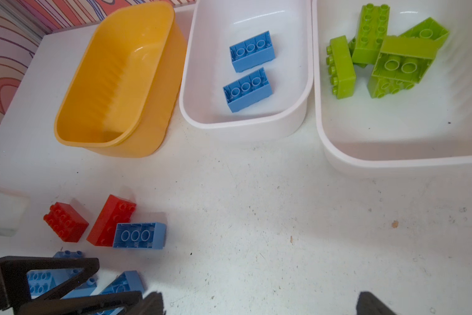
**Which side of the gripper, from the camera's view, would a correct description put the red lego seen at x=119, y=207 on, left or right?**
Left.

**If some code reports x(the blue studded plastic brick seen at x=251, y=52) > x(the red lego seen at x=119, y=207) for this photo, which way across the image, left or right, does its x-axis run?**
Right.

